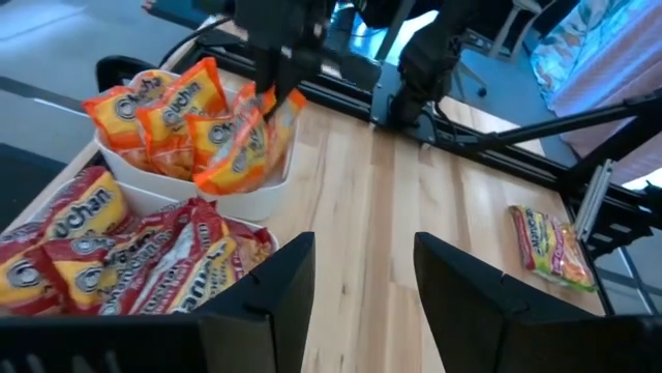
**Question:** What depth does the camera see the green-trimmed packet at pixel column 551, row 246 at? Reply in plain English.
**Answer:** 51.6 cm from the camera.

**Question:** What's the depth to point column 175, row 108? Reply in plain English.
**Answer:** It's 35.8 cm away.

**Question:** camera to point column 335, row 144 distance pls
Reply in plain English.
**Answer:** I'd estimate 54.8 cm.

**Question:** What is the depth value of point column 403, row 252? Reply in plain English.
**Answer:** Maybe 46.2 cm.

